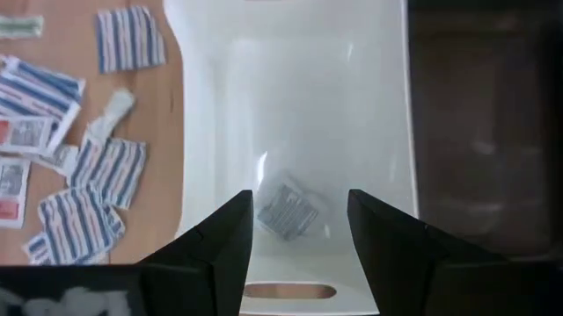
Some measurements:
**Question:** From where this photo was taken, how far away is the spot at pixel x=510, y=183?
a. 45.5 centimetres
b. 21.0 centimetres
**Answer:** b. 21.0 centimetres

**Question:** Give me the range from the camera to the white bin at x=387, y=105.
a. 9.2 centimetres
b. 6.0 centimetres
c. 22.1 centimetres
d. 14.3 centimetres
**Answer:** c. 22.1 centimetres

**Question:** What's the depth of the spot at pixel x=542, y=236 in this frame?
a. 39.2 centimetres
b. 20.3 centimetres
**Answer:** b. 20.3 centimetres

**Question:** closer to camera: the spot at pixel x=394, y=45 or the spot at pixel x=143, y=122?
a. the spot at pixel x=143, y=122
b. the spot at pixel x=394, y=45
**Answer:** b. the spot at pixel x=394, y=45

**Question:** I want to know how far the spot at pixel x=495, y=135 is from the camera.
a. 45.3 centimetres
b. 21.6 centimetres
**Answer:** b. 21.6 centimetres

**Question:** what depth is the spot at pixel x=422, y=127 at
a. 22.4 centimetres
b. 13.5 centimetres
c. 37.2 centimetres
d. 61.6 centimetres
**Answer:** a. 22.4 centimetres

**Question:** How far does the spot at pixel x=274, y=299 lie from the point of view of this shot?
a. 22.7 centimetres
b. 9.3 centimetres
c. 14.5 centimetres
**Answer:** a. 22.7 centimetres

